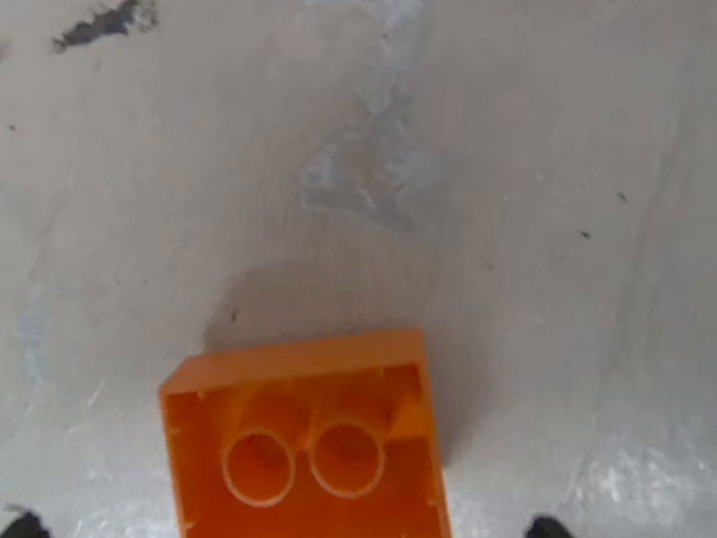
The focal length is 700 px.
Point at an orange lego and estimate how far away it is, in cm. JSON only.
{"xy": [300, 429], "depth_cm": 13.0}
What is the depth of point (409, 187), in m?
0.145
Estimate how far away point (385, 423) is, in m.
0.127
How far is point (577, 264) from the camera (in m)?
0.140
